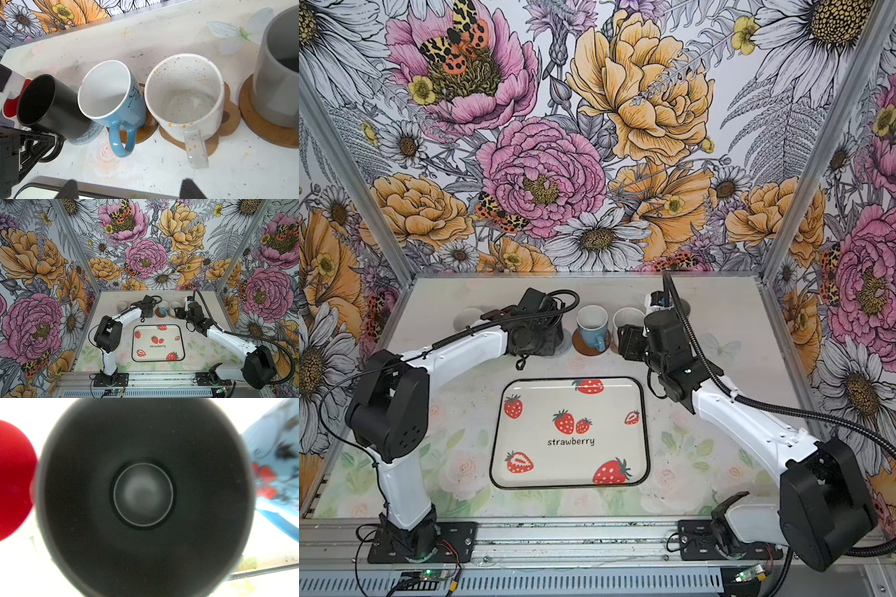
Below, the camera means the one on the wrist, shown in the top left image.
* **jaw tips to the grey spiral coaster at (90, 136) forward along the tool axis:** 8.2 inches
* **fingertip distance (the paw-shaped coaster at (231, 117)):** 8.9 inches
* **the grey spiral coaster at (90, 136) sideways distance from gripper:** 2.8 inches to the left
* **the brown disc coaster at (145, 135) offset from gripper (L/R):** 1.2 inches to the right
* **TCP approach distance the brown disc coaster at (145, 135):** 6.7 inches
